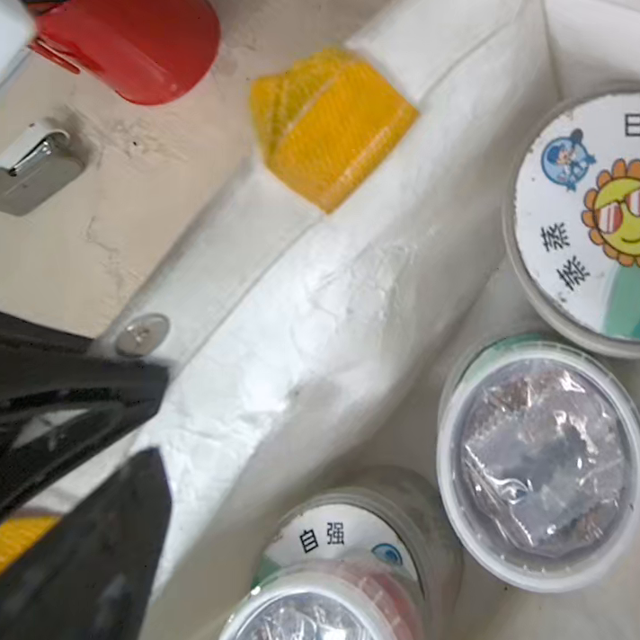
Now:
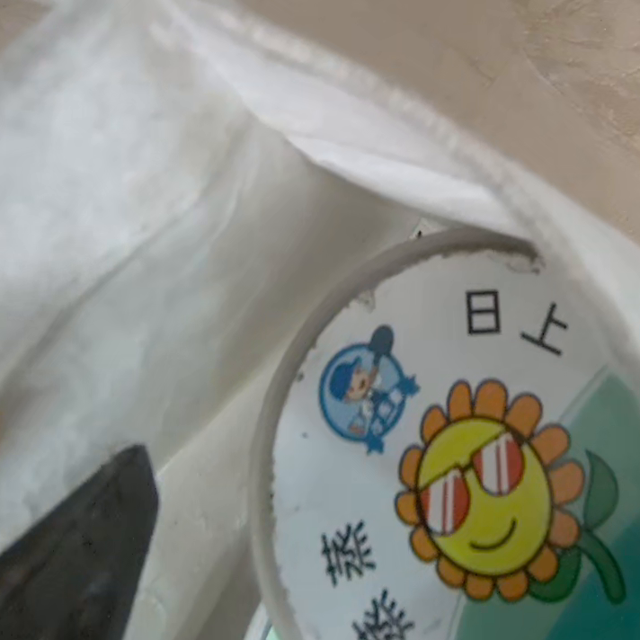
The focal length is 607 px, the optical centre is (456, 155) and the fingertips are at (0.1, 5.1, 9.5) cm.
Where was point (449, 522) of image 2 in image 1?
[611, 227]
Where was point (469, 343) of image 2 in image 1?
[625, 140]
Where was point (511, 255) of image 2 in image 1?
out of view
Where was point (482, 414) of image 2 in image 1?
[631, 176]
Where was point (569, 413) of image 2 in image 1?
out of view
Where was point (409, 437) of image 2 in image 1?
[590, 184]
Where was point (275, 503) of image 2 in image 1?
[516, 210]
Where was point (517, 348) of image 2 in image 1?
out of view
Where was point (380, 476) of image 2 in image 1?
[573, 202]
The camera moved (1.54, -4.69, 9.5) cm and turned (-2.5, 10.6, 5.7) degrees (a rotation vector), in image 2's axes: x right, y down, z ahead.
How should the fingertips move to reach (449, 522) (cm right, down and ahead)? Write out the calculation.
In image 1: (611, 227)
Lens distortion: small
Without the rotation = (611, 227) rotated by (2.5, -10.6, -5.7) degrees = (500, 189)
Shift in y = 189 - 522 = -333 px
Pixels from centre = 189 - 155 = 34 px
Depth = (focal length * move down - pixels from centre * move ahead) / shift = (607 * (-4.69) - 34 * 9.5) / (-333) = (-2846.83 - 323) / (-333) = -3169.83 / (-333) = 9.5 cm
Right of the camera: about -0.1 cm
Down from the camera: about 5.4 cm
Offset = (right, down, depth) - fingertips = (-0.1, 5.4, 9.5) - (0.1, 5.1, 9.5) = (-0.2, 0.3, 0.0) cm
Between the fingers? yes
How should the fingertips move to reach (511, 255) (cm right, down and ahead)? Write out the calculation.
In image 1: out of view, so can't triangulate
Estimated depth: about 11.3 cm
Right of the camera: about 1.0 cm
Down from the camera: about 1.7 cm
Offset = (right, down, depth) - fingertips = (1.0, 1.7, 11.3) - (0.1, 5.1, 9.5) = (0.9, -3.4, 1.8) cm
Between the fingers? no
